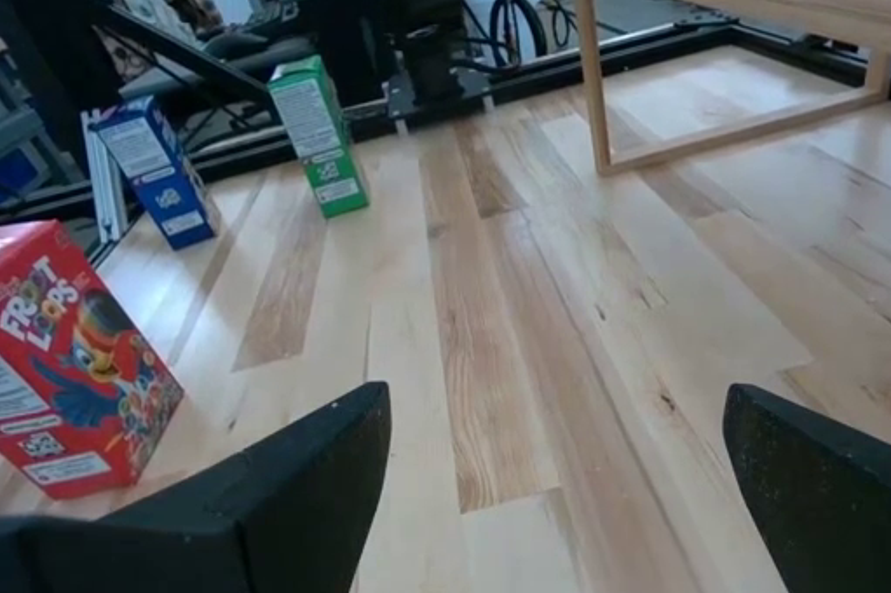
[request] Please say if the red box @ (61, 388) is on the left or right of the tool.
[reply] left
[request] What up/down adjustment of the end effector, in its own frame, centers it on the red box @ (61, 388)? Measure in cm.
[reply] down 7.0 cm
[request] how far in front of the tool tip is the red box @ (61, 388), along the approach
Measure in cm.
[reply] 13.8 cm
